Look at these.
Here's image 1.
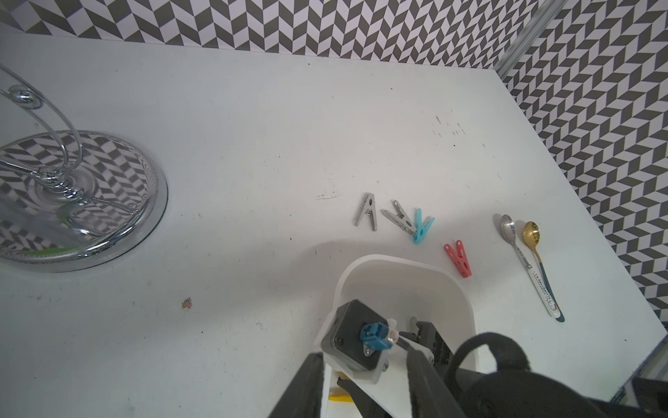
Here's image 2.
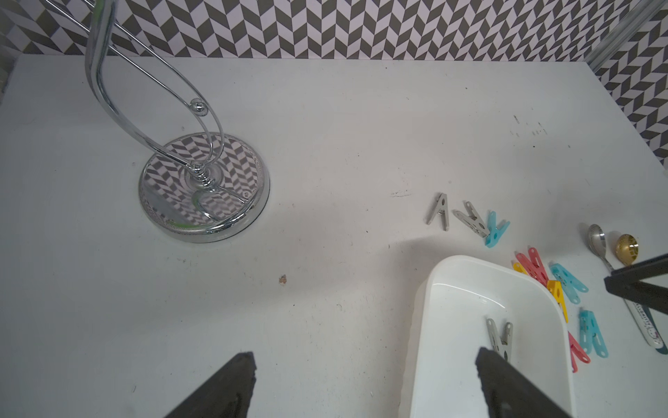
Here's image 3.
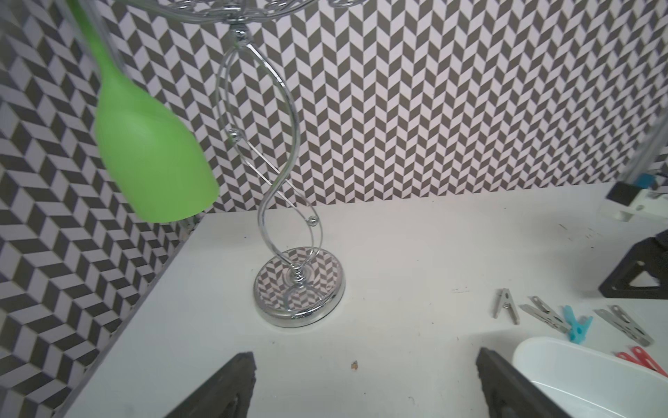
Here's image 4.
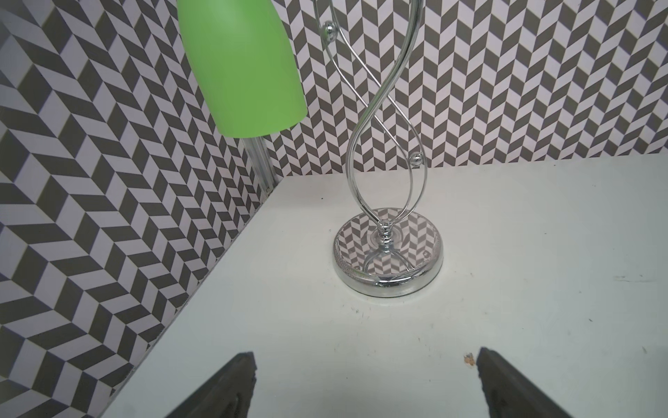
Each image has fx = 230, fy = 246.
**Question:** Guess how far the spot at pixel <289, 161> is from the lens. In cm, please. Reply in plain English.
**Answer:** The distance from the camera to the spot at pixel <289, 161> is 55.9 centimeters.

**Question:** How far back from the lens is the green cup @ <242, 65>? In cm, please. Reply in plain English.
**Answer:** The image puts the green cup @ <242, 65> at a depth of 16.8 centimeters.

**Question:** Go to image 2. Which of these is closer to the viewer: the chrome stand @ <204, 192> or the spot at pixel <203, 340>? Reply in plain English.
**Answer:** Out of the chrome stand @ <204, 192> and the spot at pixel <203, 340>, closest to the camera is the spot at pixel <203, 340>.

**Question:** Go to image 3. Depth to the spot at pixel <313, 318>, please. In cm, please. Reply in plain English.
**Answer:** The spot at pixel <313, 318> lies at roughly 34.4 centimeters from the camera.

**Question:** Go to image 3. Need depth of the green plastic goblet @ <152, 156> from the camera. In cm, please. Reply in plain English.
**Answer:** Seen from the camera, the green plastic goblet @ <152, 156> lies at a depth of 21.3 centimeters.

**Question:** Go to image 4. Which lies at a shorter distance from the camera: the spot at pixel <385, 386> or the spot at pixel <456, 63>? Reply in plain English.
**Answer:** Measured from the camera, the closer of the spot at pixel <385, 386> and the spot at pixel <456, 63> is the spot at pixel <385, 386>.

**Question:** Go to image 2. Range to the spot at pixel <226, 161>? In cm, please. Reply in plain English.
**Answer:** Measured from the camera, the spot at pixel <226, 161> is 32.4 centimeters away.

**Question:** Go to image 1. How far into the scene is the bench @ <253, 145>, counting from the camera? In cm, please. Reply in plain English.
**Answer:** The bench @ <253, 145> sits 34.9 centimeters from the camera.

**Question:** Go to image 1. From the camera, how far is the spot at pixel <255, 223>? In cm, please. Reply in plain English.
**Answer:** The image puts the spot at pixel <255, 223> at a depth of 30.3 centimeters.

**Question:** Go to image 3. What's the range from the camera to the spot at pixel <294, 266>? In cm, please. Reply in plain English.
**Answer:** Relative to the camera, the spot at pixel <294, 266> sits at a depth of 37.5 centimeters.

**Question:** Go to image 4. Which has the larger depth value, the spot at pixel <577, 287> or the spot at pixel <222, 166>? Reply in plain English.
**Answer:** In terms of distance to the camera, between the spot at pixel <577, 287> and the spot at pixel <222, 166> the larger belongs to the spot at pixel <222, 166>.

